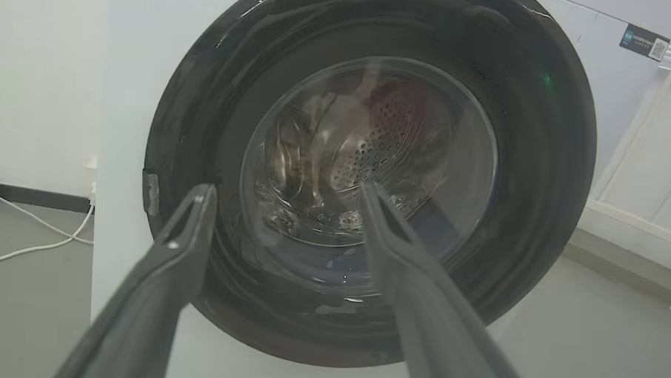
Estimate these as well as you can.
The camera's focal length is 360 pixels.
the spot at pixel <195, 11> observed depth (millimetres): 320
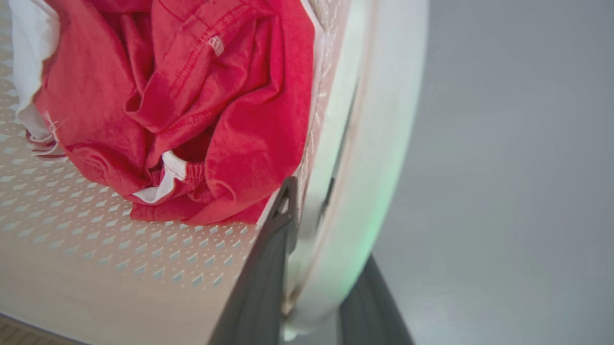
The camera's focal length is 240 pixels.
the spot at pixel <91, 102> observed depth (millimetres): 162
